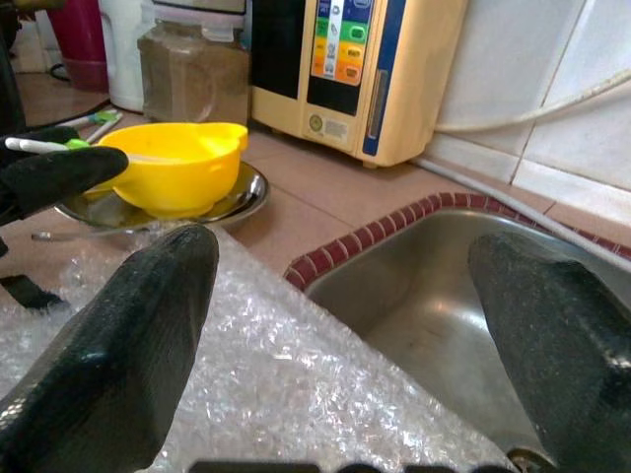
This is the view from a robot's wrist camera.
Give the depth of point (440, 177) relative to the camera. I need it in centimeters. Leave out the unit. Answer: 47.9
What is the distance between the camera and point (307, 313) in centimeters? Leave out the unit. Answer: 18.4
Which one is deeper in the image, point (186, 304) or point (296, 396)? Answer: point (296, 396)
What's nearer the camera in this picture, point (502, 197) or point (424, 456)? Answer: point (424, 456)
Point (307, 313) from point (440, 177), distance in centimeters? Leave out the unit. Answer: 35.0
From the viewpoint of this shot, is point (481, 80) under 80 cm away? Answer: yes
